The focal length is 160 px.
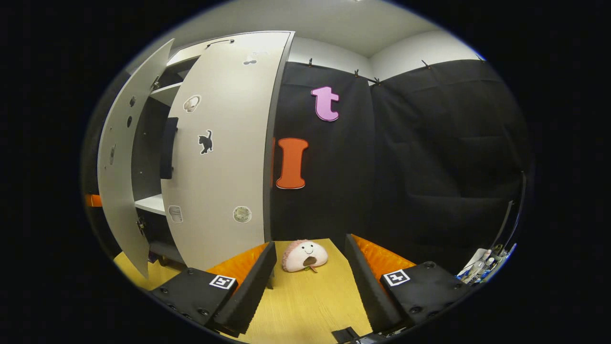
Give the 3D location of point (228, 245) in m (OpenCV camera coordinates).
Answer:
(-0.206, 0.212, 0.331)

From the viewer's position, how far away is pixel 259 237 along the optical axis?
0.362 metres

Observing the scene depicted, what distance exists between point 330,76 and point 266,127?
0.920 meters

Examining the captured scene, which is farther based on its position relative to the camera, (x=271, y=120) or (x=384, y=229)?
(x=384, y=229)

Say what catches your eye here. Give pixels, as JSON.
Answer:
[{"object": "yellow wooden tabletop", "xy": [305, 306]}]

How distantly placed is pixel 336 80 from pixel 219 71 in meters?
0.898

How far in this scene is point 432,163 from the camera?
620mm

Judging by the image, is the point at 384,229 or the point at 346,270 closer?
the point at 346,270

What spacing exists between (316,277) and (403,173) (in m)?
0.784

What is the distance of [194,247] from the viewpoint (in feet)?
0.971

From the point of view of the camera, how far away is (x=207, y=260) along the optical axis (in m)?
0.311

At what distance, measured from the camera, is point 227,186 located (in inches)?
12.64

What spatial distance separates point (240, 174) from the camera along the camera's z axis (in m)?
0.333

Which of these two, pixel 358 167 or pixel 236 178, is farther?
pixel 358 167

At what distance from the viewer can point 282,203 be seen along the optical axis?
82.1 centimetres

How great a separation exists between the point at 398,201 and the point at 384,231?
241mm

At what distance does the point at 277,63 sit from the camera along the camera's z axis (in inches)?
13.31

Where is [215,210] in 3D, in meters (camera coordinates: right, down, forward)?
(-0.218, 0.094, 0.313)
